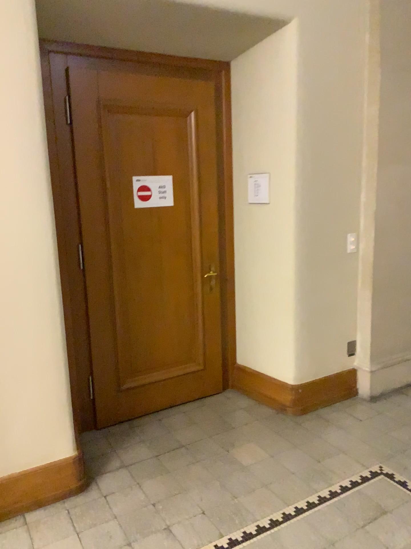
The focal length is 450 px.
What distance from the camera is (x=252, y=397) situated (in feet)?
11.8

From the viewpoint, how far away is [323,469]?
2.64m

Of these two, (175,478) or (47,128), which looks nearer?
(47,128)

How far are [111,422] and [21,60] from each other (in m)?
2.35

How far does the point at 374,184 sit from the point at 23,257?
2426mm

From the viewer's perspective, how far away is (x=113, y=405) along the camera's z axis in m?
3.23

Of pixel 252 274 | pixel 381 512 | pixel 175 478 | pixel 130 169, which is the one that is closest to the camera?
pixel 381 512

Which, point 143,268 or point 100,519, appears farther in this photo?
point 143,268

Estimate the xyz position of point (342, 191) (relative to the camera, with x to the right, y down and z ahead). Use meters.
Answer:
(1.00, -0.56, 3.29)

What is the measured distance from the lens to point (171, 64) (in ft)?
10.2

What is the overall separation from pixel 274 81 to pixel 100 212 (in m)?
1.45

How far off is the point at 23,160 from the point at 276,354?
2.17 metres

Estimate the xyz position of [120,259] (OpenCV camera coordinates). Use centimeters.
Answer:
(-58, -6, 310)

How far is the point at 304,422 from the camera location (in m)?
3.20

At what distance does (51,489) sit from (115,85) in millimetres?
2416

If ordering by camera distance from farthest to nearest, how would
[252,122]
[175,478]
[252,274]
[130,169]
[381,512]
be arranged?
[252,274]
[252,122]
[130,169]
[175,478]
[381,512]

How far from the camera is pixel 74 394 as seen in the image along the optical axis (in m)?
3.08

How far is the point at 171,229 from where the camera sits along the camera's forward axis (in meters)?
3.28

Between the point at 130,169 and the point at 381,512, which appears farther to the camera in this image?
the point at 130,169

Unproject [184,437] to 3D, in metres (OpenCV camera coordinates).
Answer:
(-0.14, 1.13, 3.04)

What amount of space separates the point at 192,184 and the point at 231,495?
6.72 ft

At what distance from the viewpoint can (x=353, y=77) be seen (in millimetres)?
3207

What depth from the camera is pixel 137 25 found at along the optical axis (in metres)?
2.65
